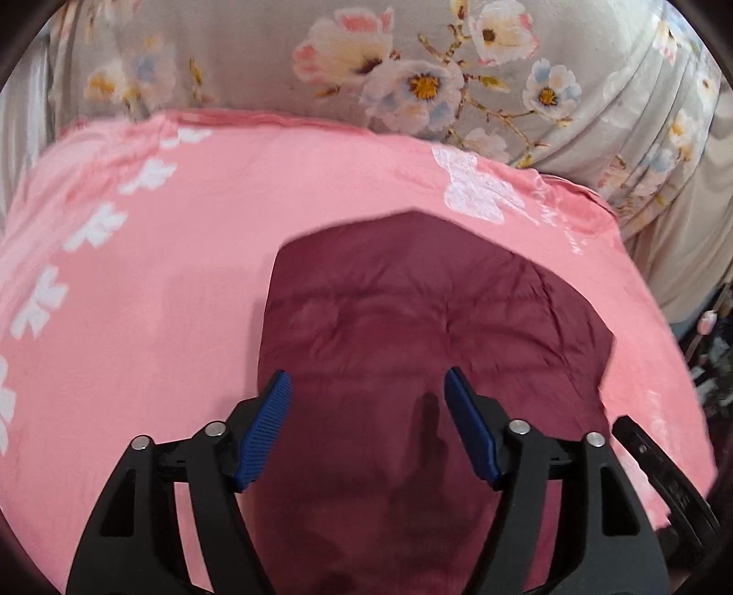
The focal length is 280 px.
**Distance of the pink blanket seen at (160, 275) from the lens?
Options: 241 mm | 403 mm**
241 mm

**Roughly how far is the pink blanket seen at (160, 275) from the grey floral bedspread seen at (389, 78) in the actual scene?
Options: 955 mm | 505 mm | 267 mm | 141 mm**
505 mm

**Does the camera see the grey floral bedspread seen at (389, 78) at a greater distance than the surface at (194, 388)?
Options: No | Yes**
Yes

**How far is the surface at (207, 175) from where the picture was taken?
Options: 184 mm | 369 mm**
369 mm

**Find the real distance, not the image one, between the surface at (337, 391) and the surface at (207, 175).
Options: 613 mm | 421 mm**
421 mm

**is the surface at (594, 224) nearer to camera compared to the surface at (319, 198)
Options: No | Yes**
No

